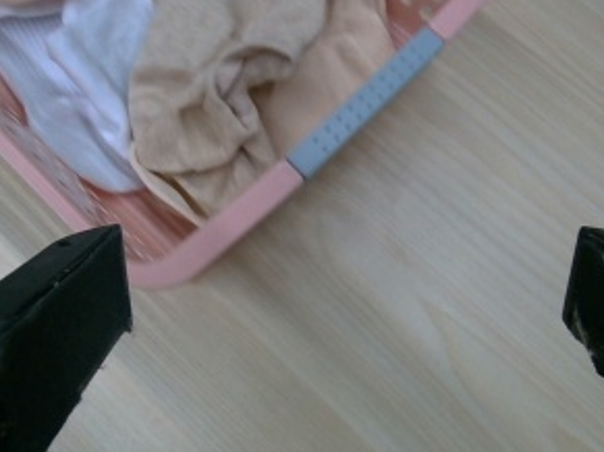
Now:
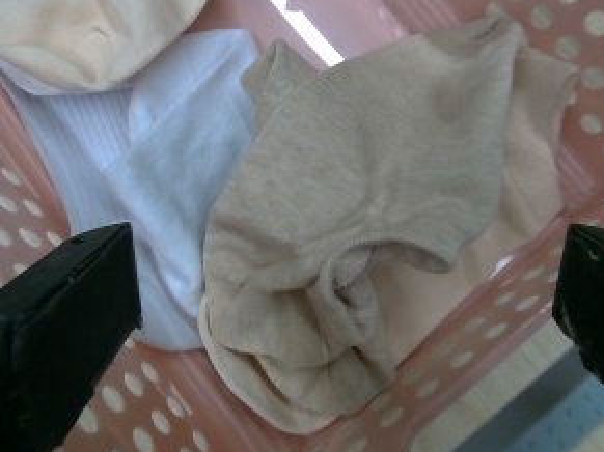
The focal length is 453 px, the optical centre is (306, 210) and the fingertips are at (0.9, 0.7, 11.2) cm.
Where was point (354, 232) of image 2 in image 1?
[227, 50]
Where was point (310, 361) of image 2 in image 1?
[214, 162]
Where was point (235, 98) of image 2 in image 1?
[144, 8]
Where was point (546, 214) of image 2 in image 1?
[384, 62]
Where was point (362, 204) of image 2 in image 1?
[230, 34]
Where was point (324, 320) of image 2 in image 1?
[216, 122]
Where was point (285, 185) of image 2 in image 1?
[178, 34]
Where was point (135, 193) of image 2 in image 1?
[70, 55]
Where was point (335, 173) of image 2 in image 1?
[210, 19]
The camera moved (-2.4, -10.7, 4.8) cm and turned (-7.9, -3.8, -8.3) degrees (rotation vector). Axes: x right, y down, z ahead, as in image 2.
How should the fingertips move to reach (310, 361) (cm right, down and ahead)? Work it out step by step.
Same point in image 1: (214, 162)
Lens distortion: small
Without the rotation = (214, 162) rotated by (7.9, 3.8, 8.3) degrees = (255, 88)
Disparity in y = 88 - 361 = -273 px
Pixels from centre = 88 - 210 = -122 px
Depth = (focal length × move down - pixels from centre × move ahead) / disparity = (453 × (-10.7) - (-122) × 4.8) / (-273) = (-4847.1 - (-585.6)) / (-273) = -4261.5 / (-273) = 15.6 cm
Right of the camera = (x - centre x) × depth / focal length = (310 - 306) × 15.6 / 453 = 0.1 cm
Down from the camera = (y - centre y) × depth / focal length = (361 - 210) × 15.6 / 453 = 5.2 cm
From the fingertips = (right, down, depth) - fingertips = (0.1, 5.2, 15.6) - (0.9, 0.7, 11.2) = (-0.8, 4.5, 4.4) cm
If I closed now, would that point be between the fingertips? no
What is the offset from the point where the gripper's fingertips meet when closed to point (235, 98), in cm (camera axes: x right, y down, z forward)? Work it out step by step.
Same point in image 1: (144, 8)
Lens distortion: small
Without the rotation = (144, 8) rotated by (7.9, 3.8, 8.3) degrees = (203, -88)
Disparity in y = -88 - 98 = -186 px
Pixels from centre = -88 - 210 = -298 px
Depth = (focal length × move down - pixels from centre × move ahead) / disparity = (453 × (-10.7) - (-298) × 4.8) / (-186) = (-4847.1 - (-1430.4)) / (-186) = -3416.7 / (-186) = 18.4 cm
Right of the camera = (x - centre x) × depth / focal length = (235 - 306) × 18.4 / 453 = -2.9 cm
Down from the camera = (y - centre y) × depth / focal length = (98 - 210) × 18.4 / 453 = -4.5 cm
From the fingertips = (right, down, depth) - fingertips = (-2.9, -4.5, 18.4) - (0.9, 0.7, 11.2) = (-3.8, -5.2, 7.2) cm
If I closed now, would that point be between the fingertips? no
